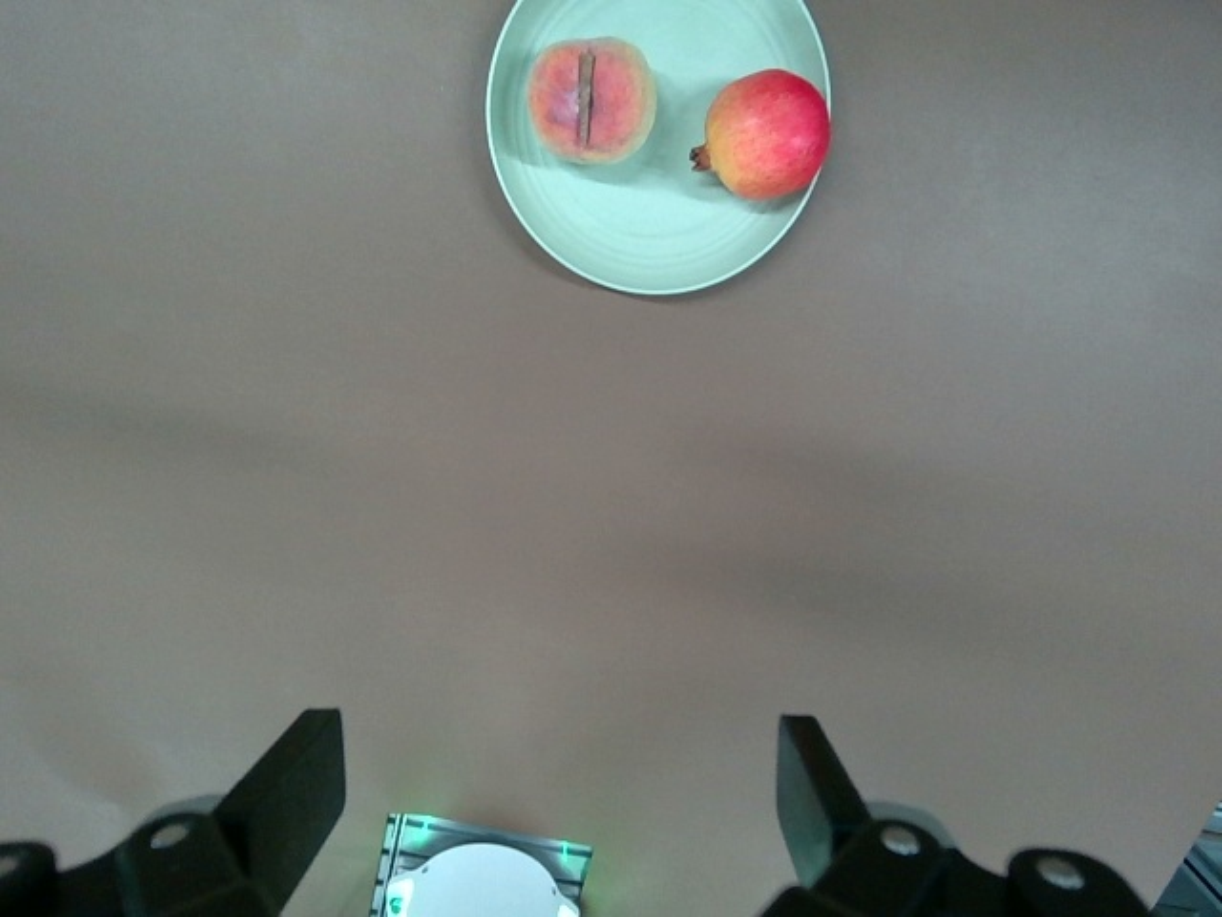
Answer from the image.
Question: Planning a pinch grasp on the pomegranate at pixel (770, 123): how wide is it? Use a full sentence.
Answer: The pomegranate at pixel (770, 123) measures 3.0 inches across.

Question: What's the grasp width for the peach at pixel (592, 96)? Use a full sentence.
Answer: Side to side, the width of the peach at pixel (592, 96) is about 3.0 inches.

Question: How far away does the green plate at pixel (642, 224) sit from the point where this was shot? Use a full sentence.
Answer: The image puts the green plate at pixel (642, 224) at a depth of 20.6 inches.

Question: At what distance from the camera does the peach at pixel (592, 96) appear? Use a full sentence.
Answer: Along the camera's viewing axis, the peach at pixel (592, 96) is 17.0 inches out.

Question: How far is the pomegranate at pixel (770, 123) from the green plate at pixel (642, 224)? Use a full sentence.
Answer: In the real scene, the pomegranate at pixel (770, 123) and the green plate at pixel (642, 224) are separated by 4.6 inches, point to point.

